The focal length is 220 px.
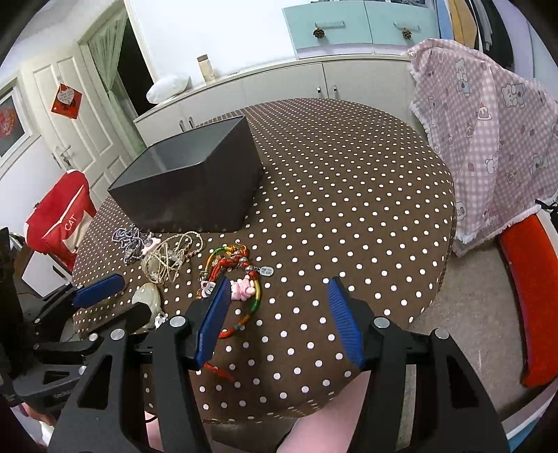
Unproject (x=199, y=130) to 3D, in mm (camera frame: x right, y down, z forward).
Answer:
(-84, -104, 202)

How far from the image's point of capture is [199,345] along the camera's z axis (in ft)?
0.210

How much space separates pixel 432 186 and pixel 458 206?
1.907 ft

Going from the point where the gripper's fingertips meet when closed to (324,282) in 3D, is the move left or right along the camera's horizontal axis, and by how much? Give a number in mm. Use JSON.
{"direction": "right", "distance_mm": 28}

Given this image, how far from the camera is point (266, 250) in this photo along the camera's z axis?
0.156m

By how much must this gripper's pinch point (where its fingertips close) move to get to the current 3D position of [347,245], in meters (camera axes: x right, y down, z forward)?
(0.046, -0.024, 0.013)

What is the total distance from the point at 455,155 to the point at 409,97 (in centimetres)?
35.4

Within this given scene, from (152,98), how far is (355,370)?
1643mm

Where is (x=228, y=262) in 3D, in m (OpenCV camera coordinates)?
(-0.035, 0.025, 0.150)

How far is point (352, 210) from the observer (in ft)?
0.527

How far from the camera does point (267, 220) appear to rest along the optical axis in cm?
17.7

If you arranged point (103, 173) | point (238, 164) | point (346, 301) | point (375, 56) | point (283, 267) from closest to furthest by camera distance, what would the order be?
point (346, 301) → point (283, 267) → point (238, 164) → point (375, 56) → point (103, 173)

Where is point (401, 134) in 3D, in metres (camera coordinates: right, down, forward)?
(0.154, -0.117, 0.219)

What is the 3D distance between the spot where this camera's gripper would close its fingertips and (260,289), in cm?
1.5

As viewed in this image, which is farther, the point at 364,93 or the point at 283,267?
the point at 364,93

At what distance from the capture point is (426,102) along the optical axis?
646 mm

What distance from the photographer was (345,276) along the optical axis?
0.417 ft

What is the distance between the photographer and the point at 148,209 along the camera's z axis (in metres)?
0.177

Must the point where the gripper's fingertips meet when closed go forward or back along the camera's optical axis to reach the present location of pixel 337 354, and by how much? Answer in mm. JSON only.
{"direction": "back", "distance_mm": 33}

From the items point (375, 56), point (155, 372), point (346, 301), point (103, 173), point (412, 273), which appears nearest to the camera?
point (155, 372)

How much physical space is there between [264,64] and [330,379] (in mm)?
1478

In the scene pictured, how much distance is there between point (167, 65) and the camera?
3.575ft

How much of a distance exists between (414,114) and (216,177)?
996mm

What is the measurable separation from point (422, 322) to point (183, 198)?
34.09 inches

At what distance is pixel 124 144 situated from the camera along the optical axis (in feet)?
5.581

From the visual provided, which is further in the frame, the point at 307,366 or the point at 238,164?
the point at 238,164

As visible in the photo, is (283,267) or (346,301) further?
(283,267)
